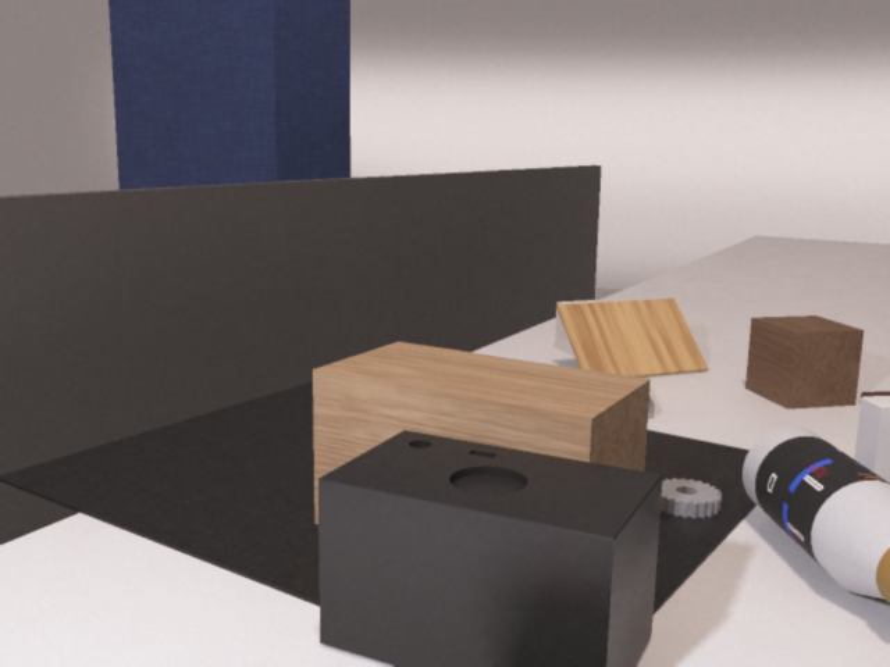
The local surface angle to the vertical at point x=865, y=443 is 0°.
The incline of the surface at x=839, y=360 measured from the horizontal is 90°.
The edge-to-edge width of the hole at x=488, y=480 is 28 mm.
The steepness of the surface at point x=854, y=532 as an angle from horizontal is 63°.
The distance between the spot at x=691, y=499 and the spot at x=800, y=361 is 232 mm.
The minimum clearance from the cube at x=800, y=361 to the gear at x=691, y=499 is 198 mm.
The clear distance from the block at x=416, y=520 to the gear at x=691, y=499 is 118 mm.
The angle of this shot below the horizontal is 12°.
